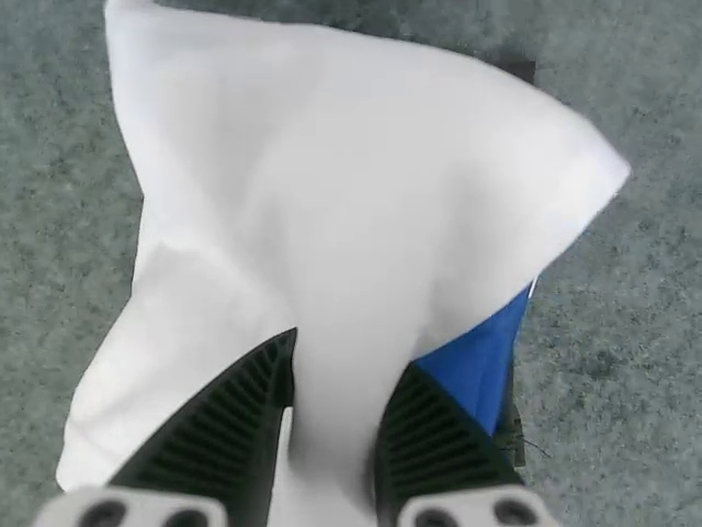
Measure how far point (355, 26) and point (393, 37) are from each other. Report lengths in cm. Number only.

1.6

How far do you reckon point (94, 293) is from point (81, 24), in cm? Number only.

11.4

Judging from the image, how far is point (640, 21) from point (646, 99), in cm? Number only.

3.2

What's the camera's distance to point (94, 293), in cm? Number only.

22.0

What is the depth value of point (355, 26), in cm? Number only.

20.5

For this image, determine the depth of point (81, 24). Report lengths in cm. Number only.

20.8

